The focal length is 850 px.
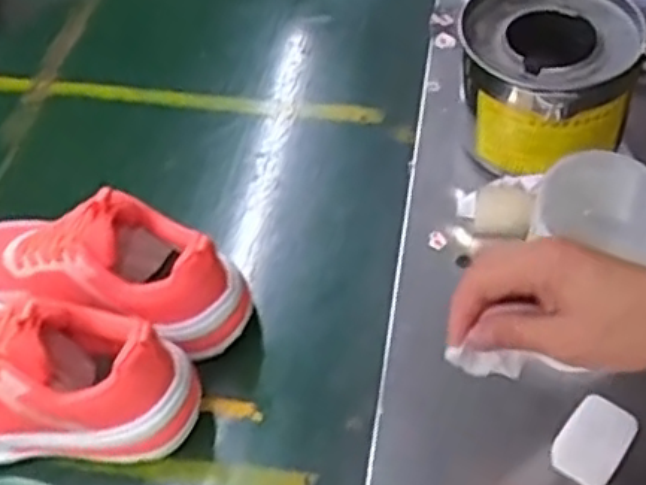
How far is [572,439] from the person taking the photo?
0.536 m

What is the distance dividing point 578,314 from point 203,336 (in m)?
0.314

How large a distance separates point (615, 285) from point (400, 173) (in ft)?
1.176

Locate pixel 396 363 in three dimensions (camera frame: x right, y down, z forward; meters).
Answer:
(0.052, 0.083, 0.592)

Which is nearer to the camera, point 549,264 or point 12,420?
point 549,264

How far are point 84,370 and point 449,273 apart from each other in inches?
10.56

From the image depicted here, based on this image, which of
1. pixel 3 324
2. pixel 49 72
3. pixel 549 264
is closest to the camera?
pixel 549 264

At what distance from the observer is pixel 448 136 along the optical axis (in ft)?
2.358

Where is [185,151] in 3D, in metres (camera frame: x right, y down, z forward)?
(-0.124, -0.085, 0.792)

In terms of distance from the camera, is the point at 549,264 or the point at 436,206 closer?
the point at 549,264

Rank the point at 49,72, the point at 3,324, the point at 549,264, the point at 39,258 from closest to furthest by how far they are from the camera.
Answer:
the point at 549,264 → the point at 3,324 → the point at 39,258 → the point at 49,72

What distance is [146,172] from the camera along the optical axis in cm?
79.5

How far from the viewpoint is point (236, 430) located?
2.010 ft

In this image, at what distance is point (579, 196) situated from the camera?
0.607 meters

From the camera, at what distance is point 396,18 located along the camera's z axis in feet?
3.182

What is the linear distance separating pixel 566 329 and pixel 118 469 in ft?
1.125

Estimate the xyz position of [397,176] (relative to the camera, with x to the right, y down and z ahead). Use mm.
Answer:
(66, -57, 730)

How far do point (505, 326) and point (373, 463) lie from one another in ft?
0.575

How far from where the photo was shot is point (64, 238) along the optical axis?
0.604 meters

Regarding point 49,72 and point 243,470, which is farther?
point 49,72

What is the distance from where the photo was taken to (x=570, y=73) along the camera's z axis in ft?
1.989

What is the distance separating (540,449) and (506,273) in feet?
0.847

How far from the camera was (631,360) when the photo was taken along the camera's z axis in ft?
1.285
